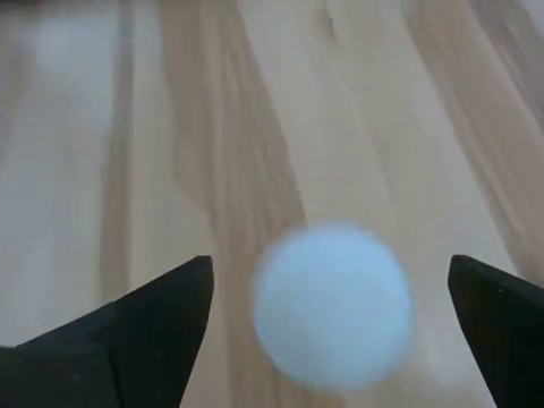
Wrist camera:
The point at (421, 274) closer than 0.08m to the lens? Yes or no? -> no
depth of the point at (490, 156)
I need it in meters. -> I'd say 0.176m.
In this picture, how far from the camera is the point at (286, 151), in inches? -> The point at (286, 151) sits about 7.6in away.
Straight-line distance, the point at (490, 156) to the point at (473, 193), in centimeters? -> About 2.3cm apart.
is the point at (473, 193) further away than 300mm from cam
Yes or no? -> no
